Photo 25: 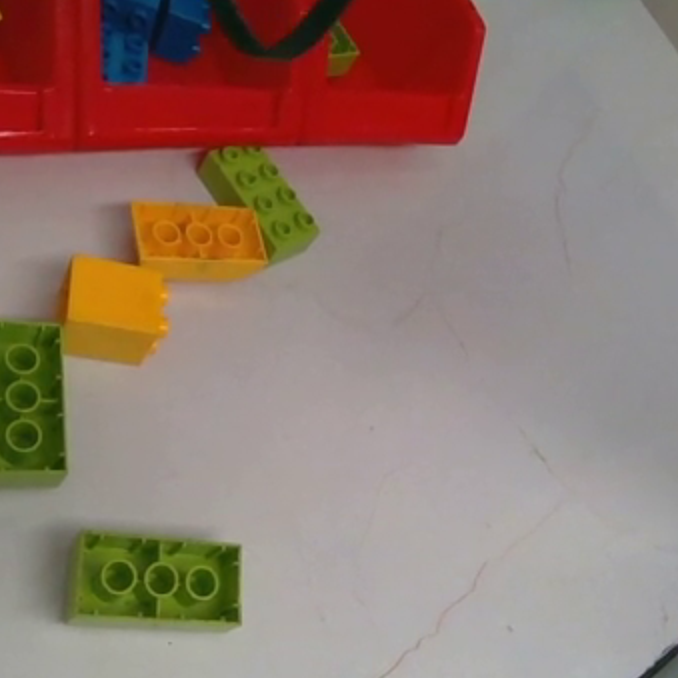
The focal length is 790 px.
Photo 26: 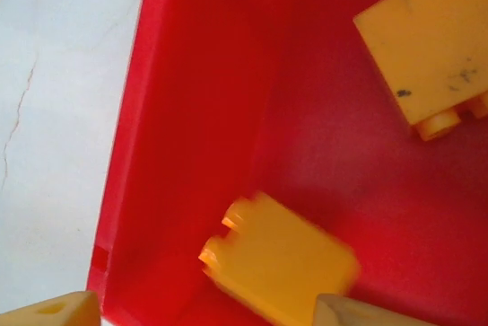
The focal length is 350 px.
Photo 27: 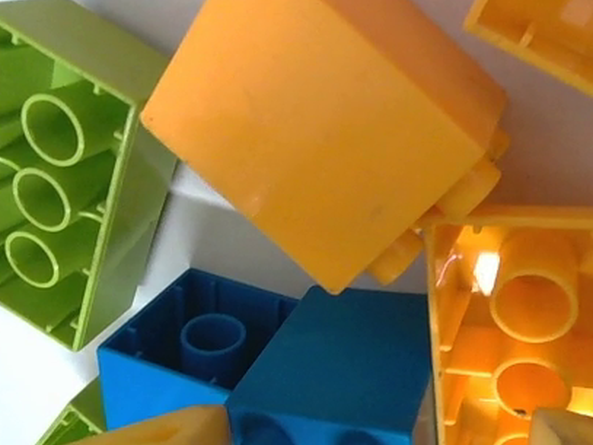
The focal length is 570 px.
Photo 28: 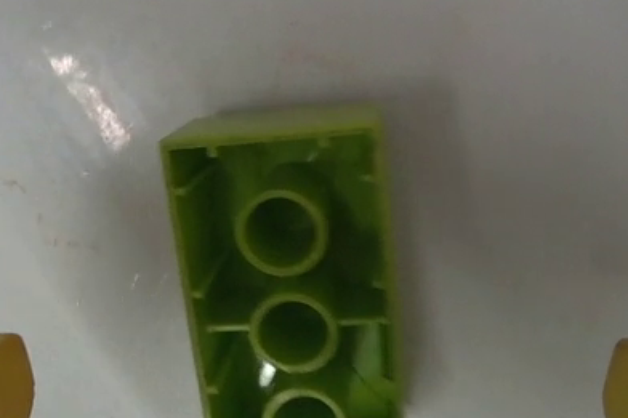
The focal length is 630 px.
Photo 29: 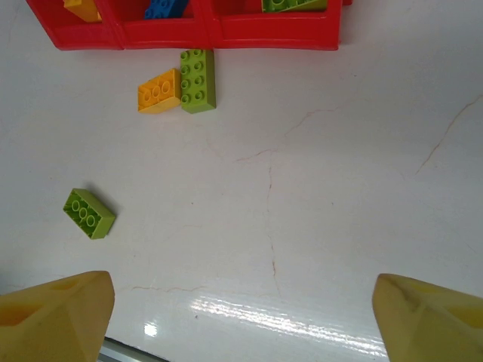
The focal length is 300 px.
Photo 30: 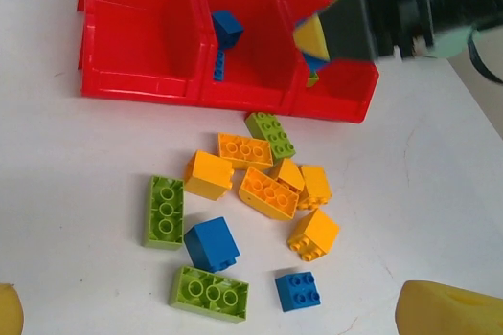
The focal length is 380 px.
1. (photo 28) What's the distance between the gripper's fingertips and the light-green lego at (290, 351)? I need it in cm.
0.6 cm
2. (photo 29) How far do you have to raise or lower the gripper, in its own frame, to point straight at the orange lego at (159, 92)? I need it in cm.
1.5 cm up
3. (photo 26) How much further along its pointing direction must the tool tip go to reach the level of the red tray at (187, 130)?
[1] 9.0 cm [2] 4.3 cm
[2]
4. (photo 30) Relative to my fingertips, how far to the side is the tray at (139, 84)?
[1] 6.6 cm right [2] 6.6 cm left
[2]
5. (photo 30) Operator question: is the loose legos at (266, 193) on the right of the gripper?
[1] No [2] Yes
[2]
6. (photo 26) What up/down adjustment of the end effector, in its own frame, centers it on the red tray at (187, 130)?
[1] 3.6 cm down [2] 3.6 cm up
[2]
